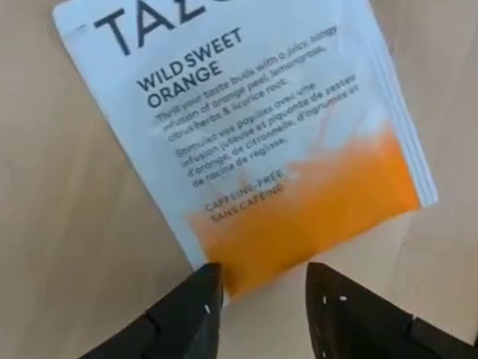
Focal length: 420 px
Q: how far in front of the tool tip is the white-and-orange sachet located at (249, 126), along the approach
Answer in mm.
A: ~5 millimeters
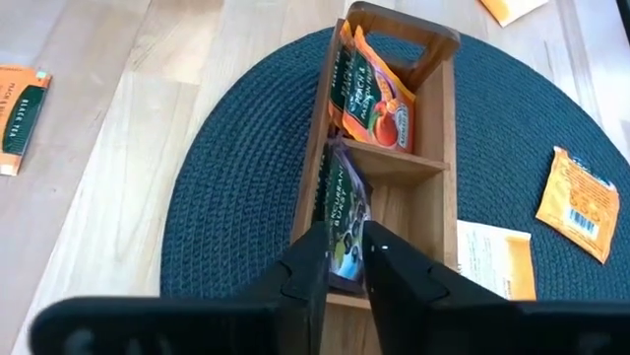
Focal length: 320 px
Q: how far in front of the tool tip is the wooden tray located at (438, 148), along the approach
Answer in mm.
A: ~89 millimeters
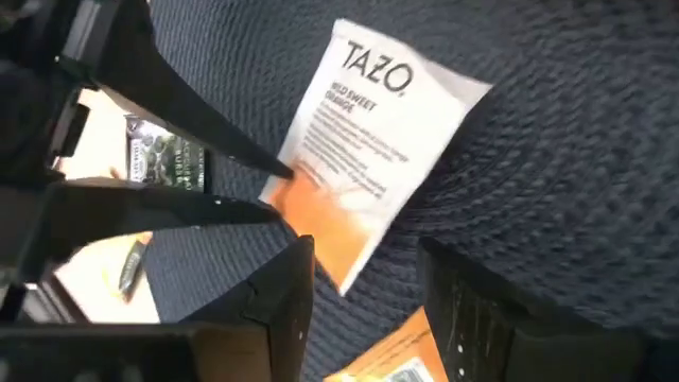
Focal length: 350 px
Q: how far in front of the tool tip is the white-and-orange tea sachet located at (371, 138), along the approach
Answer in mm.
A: ~28 millimeters
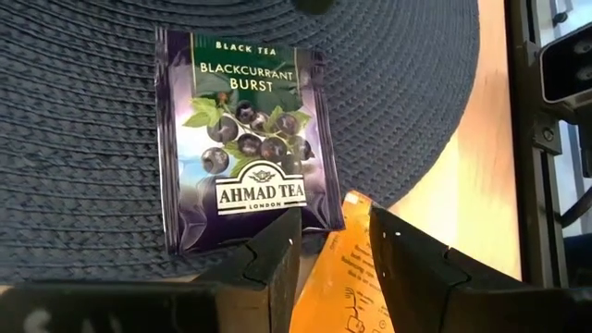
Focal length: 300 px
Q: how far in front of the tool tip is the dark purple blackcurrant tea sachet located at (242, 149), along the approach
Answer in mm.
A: ~9 millimeters
